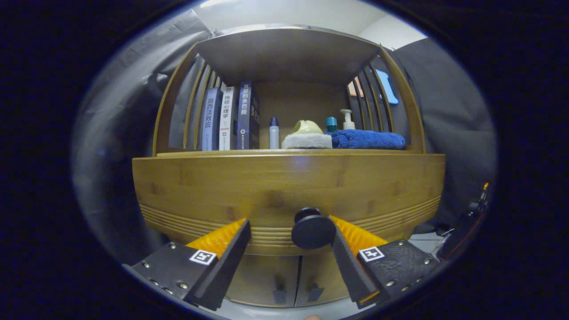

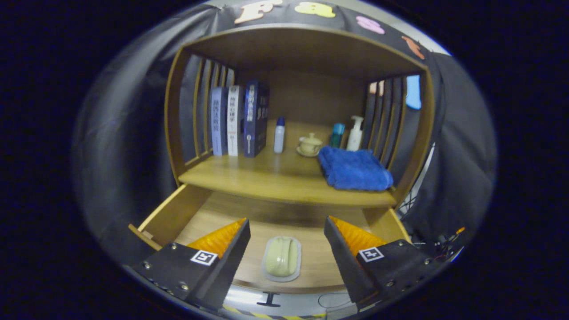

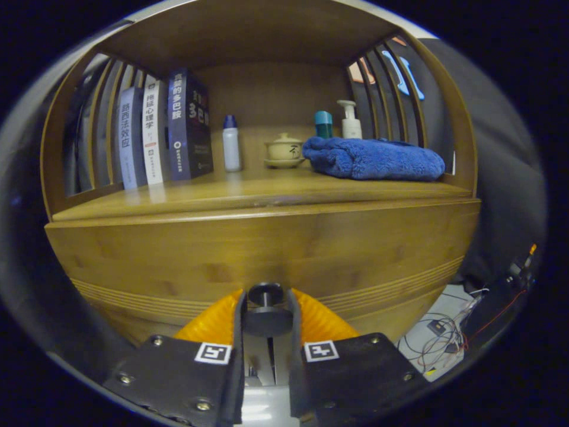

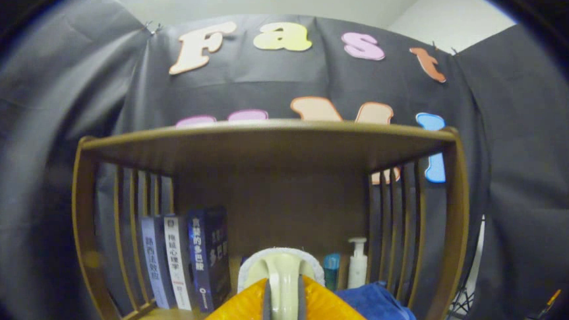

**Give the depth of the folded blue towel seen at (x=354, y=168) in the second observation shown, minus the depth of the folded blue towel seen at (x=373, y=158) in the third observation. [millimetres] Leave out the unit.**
124

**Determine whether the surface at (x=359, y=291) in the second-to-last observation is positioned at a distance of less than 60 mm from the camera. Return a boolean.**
False

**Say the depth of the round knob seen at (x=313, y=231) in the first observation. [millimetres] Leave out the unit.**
115

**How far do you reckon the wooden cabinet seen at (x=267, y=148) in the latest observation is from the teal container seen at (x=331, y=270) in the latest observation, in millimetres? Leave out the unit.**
332

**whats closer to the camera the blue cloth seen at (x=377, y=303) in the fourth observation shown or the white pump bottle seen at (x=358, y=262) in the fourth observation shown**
blue cloth

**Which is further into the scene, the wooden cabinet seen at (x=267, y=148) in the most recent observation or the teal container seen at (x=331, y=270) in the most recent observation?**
teal container

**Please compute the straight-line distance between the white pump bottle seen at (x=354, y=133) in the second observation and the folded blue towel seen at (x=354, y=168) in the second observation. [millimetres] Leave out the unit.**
216

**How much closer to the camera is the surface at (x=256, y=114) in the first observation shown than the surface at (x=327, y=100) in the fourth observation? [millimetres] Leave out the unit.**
198

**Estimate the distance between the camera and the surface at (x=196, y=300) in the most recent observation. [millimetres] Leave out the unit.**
346

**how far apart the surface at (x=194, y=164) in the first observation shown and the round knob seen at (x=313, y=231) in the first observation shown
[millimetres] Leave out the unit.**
159

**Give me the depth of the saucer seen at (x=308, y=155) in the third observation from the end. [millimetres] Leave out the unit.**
476

